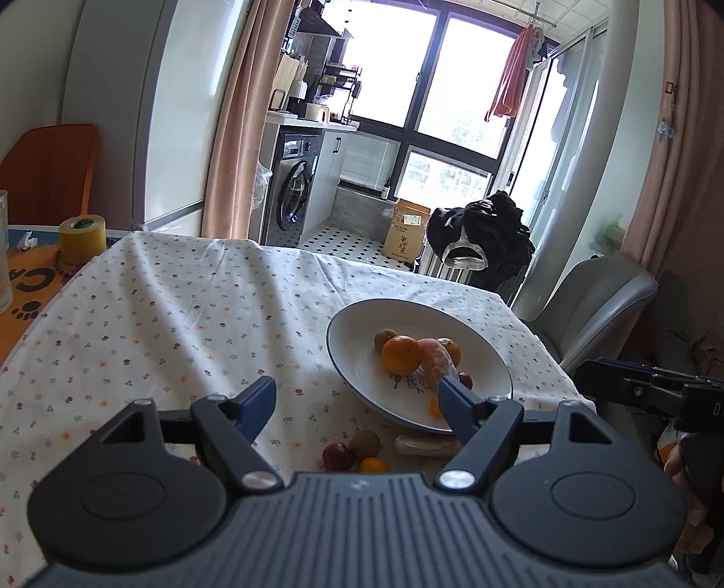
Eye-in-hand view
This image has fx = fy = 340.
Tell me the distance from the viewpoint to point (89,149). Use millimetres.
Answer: ~693 millimetres
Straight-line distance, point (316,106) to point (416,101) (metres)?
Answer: ~1.073 metres
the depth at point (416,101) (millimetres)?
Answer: ~2442 millimetres
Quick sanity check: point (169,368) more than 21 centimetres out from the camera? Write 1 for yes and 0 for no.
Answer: 1
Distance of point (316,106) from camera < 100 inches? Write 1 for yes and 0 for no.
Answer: 1
